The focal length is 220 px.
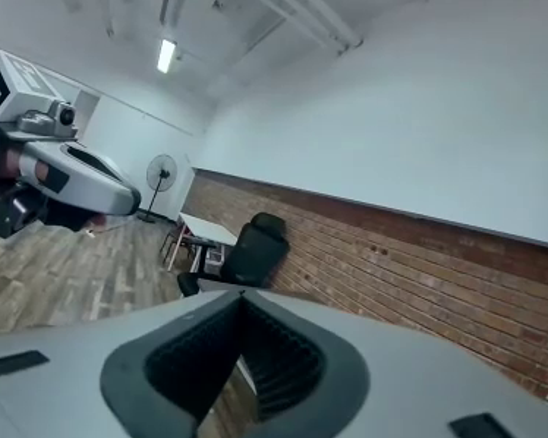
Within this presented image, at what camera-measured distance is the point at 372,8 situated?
133.6 cm

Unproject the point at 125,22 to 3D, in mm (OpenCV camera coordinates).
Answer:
(-2520, -3348, 2397)

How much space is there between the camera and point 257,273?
1.76 metres

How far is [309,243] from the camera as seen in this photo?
1.62 metres

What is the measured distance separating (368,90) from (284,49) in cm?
152.0

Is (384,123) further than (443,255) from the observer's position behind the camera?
Yes

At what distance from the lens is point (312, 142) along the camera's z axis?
167.2cm

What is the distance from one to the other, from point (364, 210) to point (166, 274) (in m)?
2.16

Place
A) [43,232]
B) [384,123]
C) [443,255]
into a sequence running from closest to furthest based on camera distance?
[443,255] → [384,123] → [43,232]

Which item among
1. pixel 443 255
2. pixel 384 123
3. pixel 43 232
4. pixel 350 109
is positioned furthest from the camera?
pixel 43 232

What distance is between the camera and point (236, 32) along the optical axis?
2.15m

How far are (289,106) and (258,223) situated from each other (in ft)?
4.00

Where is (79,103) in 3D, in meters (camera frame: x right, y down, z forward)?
(-3.695, -2.122, 2.915)

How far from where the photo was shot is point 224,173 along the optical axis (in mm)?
2859

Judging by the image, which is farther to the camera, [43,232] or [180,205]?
[180,205]

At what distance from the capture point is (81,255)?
5.765 ft

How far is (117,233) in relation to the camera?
2703mm

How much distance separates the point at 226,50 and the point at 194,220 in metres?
2.41

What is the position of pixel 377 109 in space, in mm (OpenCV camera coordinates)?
(681, -681, 1265)

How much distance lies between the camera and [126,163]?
11.788 ft

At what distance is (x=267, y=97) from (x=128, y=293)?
2.66 m

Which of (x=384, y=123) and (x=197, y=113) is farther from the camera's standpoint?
(x=197, y=113)

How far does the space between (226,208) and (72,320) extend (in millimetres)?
2032
